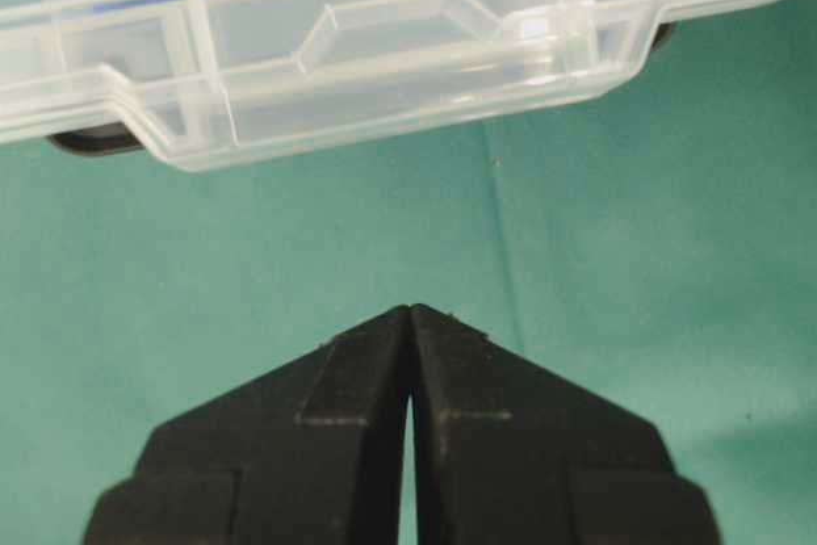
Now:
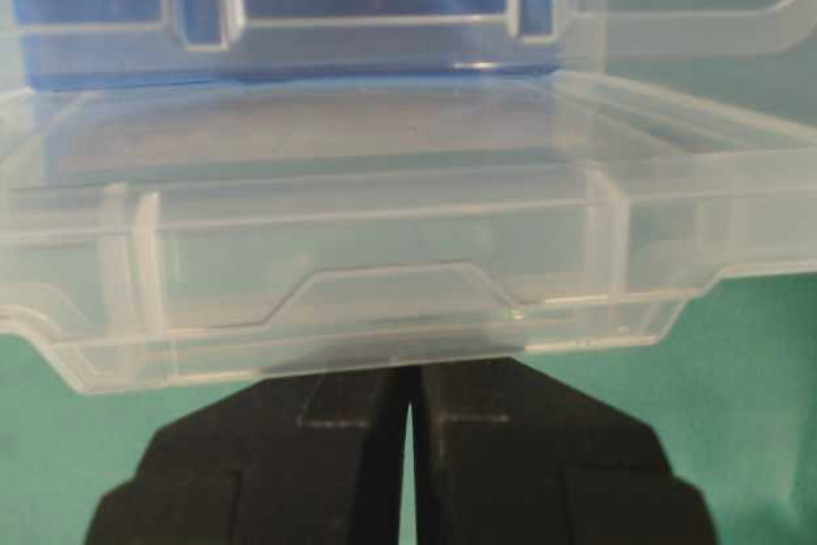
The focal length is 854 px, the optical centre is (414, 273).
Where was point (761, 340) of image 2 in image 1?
[813, 178]
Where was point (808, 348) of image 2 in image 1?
out of view
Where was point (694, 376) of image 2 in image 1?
[752, 222]
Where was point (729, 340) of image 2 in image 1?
[781, 182]
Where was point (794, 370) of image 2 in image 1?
out of view
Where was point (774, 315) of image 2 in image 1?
out of view
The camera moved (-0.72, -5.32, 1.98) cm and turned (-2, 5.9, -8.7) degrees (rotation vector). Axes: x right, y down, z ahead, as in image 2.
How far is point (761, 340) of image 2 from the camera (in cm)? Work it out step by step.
Same point in image 1: (813, 178)
Lens distortion: small
Without the rotation = (813, 178) rotated by (2, -5.9, 8.7) degrees = (723, 205)
Shift in y = 205 - 340 = -135 px
Pixels from centre = 205 - 273 = -68 px
Depth = (focal length * move down - pixels from centre * move ahead) / shift = (854 * (-5.32) - (-68) * 1.98) / (-135) = (-4543.28 - (-134.64)) / (-135) = -4408.64 / (-135) = 32.7 cm
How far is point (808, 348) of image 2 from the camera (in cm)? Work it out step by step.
Same point in image 1: out of view, so can't triangulate
Depth by eye: about 32.9 cm
